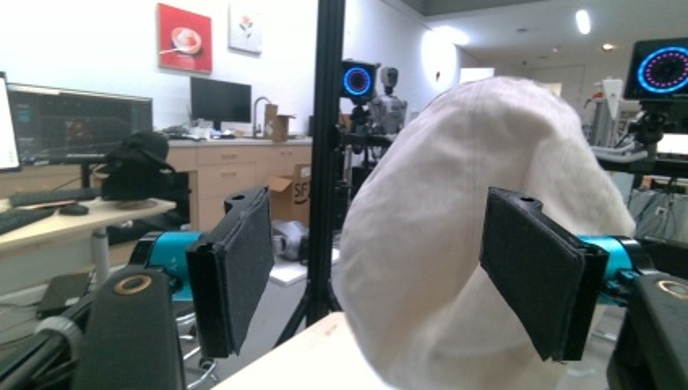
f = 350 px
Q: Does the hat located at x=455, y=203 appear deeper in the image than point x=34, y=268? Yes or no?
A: No.
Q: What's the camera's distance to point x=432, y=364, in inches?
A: I'd estimate 8.9 in.
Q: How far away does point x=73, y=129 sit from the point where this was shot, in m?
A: 1.487 m or so.
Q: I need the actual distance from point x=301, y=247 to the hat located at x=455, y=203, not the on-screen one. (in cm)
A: Approximately 234.9 cm.
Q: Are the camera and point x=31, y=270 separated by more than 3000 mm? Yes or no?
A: No.
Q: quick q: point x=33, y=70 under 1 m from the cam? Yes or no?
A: No.
